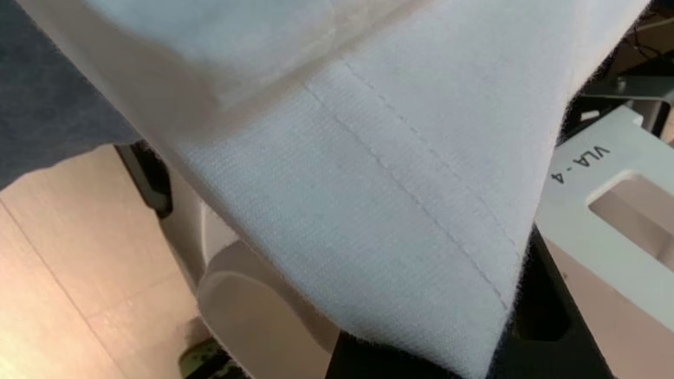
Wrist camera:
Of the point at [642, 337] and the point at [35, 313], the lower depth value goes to the point at [642, 337].
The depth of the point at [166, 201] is 0.706 metres.
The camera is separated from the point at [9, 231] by 0.890 metres.
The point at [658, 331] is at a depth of 0.344 metres.
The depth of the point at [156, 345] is 1.230 metres.
